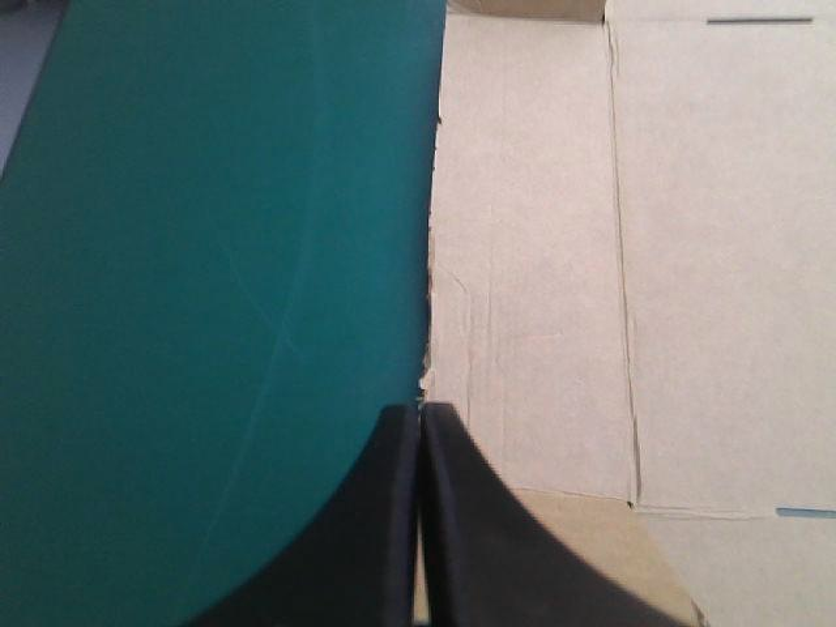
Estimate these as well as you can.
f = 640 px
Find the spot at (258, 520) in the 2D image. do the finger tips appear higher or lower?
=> higher
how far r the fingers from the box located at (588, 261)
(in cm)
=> around 24.1 centimetres
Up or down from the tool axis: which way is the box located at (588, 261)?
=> down
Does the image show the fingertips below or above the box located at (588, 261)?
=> below
